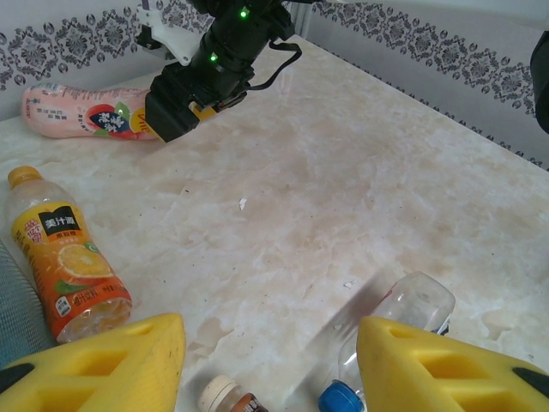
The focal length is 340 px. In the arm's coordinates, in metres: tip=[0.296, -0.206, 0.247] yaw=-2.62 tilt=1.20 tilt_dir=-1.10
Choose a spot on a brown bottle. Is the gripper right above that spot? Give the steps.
Brown bottle: pixel (220, 396)
Going straight down, the gripper lands: below the picture
Offset right in the picture ~ -0.009 m
Offset up in the picture ~ 0.030 m
Picture right, in the arm's axes = (cos(yaw), sin(yaw)) = (cos(-2.62), sin(-2.62)) = (-0.867, -0.498)
Picture up, in the arm's axes = (-sin(yaw), cos(yaw)) = (0.498, -0.867)
Move = offset right * picture right + offset up * picture up = -0.009 * (-0.867, -0.498) + 0.030 * (0.498, -0.867) = (0.023, -0.022) m
Goal = tip + move = (0.296, -0.206) + (0.023, -0.022) = (0.319, -0.228) m
Length of the move = sqrt(0.023**2 + (-0.022)**2) = 0.032 m
Lined up (within 0.02 m)? 0.032 >= 0.02, so no
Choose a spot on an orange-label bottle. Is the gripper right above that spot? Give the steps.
Orange-label bottle: pixel (67, 261)
Going straight down, the gripper lands: below the picture
Offset right in the picture ~ -0.150 m
Offset up in the picture ~ 0.118 m
Picture right, in the arm's axes = (cos(yaw), sin(yaw)) = (cos(-2.62), sin(-2.62)) = (-0.867, -0.498)
Picture up, in the arm's axes = (-sin(yaw), cos(yaw)) = (0.498, -0.867)
Move = offset right * picture right + offset up * picture up = -0.150 * (-0.867, -0.498) + 0.118 * (0.498, -0.867) = (0.189, -0.028) m
Goal = tip + move = (0.296, -0.206) + (0.189, -0.028) = (0.485, -0.234) m
Length of the move = sqrt(0.189**2 + (-0.028)**2) = 0.191 m
Lined up (within 0.02 m)? 0.191 >= 0.02, so no
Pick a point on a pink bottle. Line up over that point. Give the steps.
Pink bottle: pixel (78, 110)
Going straight down, the gripper lands: below the picture
Offset right in the picture ~ -0.224 m
Offset up in the picture ~ 0.339 m
Picture right, in the arm's axes = (cos(yaw), sin(yaw)) = (cos(-2.62), sin(-2.62)) = (-0.867, -0.498)
Picture up, in the arm's axes = (-sin(yaw), cos(yaw)) = (0.498, -0.867)
Move = offset right * picture right + offset up * picture up = -0.224 * (-0.867, -0.498) + 0.339 * (0.498, -0.867) = (0.363, -0.182) m
Goal = tip + move = (0.296, -0.206) + (0.363, -0.182) = (0.659, -0.388) m
Length of the move = sqrt(0.363**2 + (-0.182)**2) = 0.406 m
Lined up before the move (within 0.02 m)? 0.406 >= 0.02, so no
